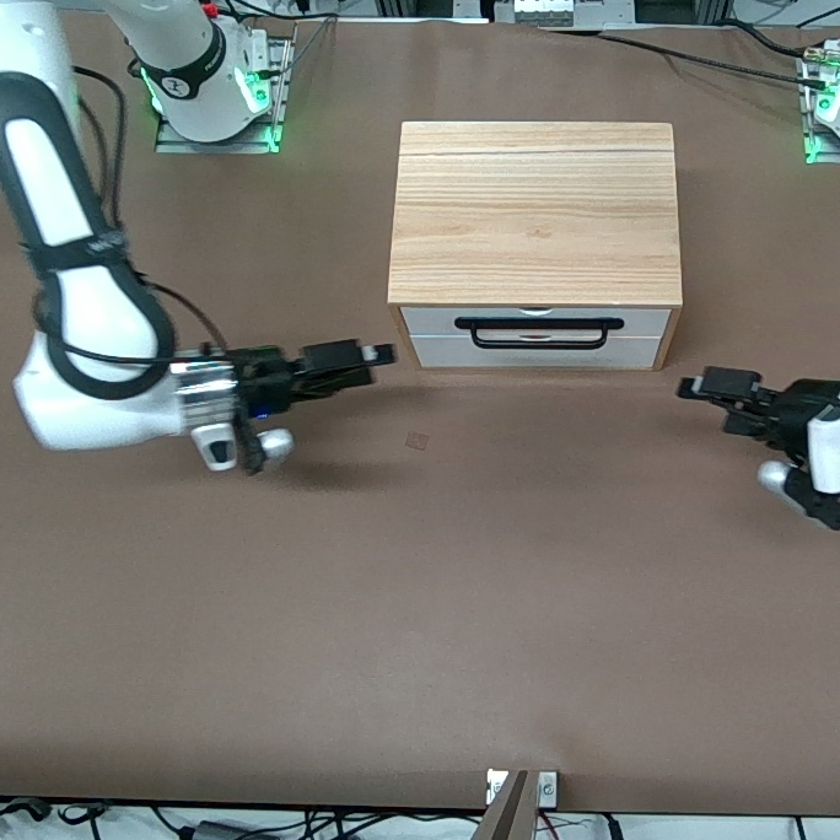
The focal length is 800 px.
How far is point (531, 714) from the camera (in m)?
0.996
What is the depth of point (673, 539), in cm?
106.5
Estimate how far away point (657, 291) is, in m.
0.943
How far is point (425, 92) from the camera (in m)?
1.292
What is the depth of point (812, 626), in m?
1.029
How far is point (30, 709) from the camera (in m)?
0.997
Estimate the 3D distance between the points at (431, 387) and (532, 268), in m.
0.267
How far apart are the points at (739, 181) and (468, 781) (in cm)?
94.3
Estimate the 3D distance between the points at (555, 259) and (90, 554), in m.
0.724
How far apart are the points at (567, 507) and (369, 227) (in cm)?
52.7
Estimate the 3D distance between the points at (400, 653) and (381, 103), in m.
0.860
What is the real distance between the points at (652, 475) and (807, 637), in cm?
28.5
